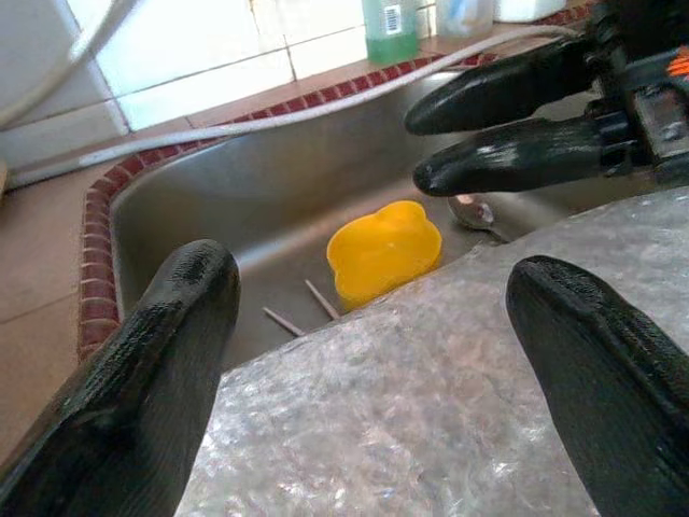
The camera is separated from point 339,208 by 516 mm.
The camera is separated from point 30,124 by 421 mm.
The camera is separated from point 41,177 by 392 mm.
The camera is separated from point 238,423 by 128 mm.
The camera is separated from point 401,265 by 399 mm.
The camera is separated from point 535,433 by 111 mm.
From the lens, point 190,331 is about 73 mm away.
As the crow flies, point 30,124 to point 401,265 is 384 mm.
